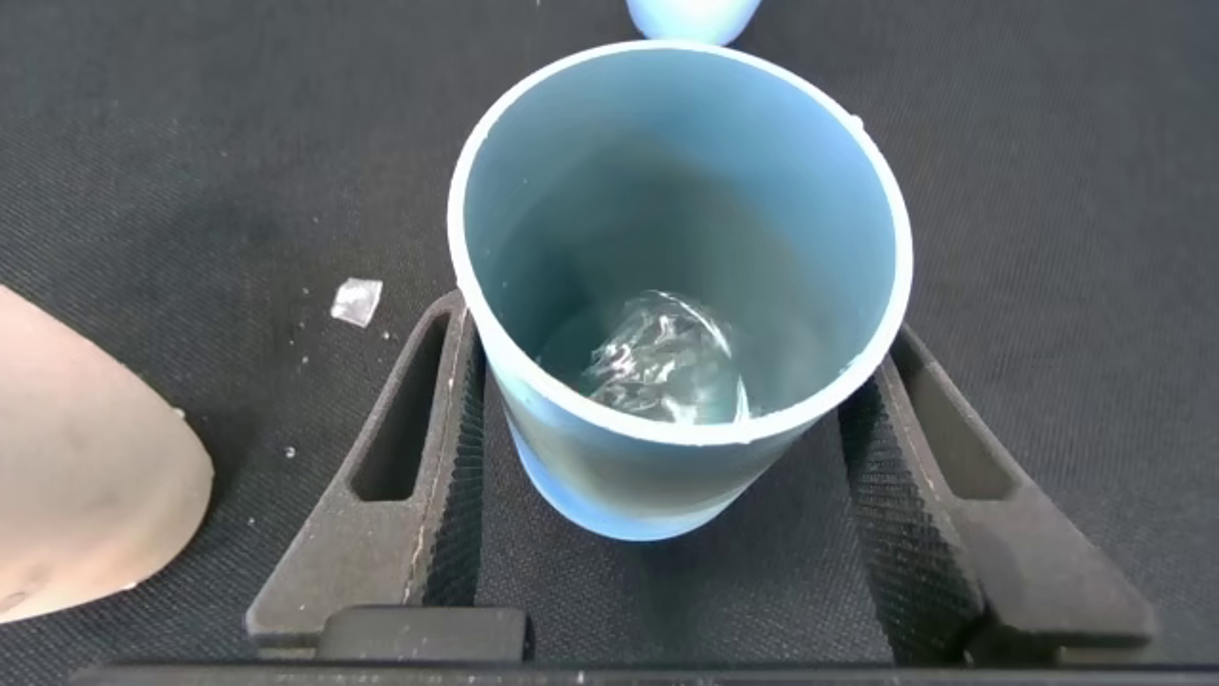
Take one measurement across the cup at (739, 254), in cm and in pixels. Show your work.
Real size ≈ 6.4 cm
Edge pixels: (484, 345), (900, 197)
Apparent size = √((900 - 484)² + (345 - 197)²) = 442 px
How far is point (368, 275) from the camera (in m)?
0.21
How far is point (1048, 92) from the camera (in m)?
0.24
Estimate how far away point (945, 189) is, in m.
0.22
